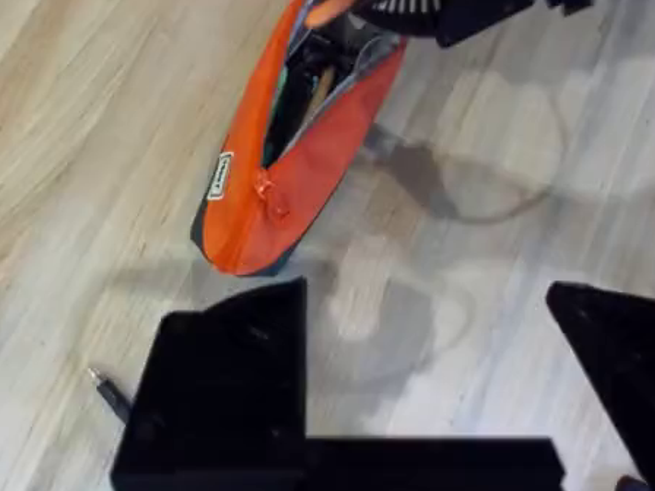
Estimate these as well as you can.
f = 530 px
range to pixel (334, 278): 43.8 cm.
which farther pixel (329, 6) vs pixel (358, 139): Pixel (358, 139).
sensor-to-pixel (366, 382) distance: 43.0 cm.
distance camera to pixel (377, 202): 45.3 cm.
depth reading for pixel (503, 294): 45.8 cm.
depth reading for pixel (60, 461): 38.8 cm.
